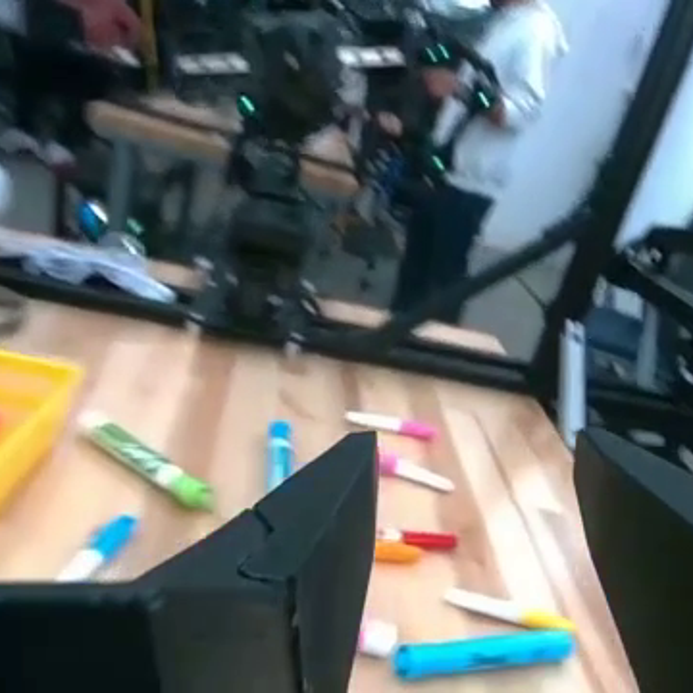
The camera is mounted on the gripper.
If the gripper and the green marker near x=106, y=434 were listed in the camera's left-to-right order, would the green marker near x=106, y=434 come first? yes
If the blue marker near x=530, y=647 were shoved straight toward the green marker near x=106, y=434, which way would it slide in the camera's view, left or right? left
